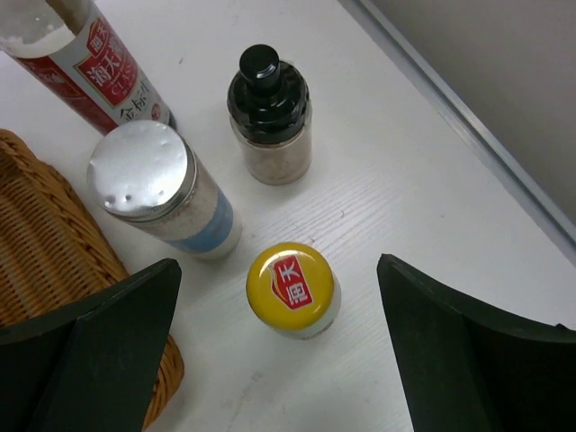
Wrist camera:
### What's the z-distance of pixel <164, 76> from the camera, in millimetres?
The camera is 383 millimeters from pixel <164, 76>.

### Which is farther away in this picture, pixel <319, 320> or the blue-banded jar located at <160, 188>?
The blue-banded jar located at <160, 188>, I'd say.

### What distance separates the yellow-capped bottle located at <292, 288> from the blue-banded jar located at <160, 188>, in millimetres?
Around 100 millimeters.

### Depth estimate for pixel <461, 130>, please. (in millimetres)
Maybe 353 millimeters.

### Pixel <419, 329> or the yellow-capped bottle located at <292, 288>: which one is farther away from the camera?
The more distant is the yellow-capped bottle located at <292, 288>.

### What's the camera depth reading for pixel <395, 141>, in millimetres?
Approximately 348 millimeters.

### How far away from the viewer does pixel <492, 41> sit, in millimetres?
It's 324 millimeters away.

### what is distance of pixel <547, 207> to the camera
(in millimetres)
329 millimeters or so.

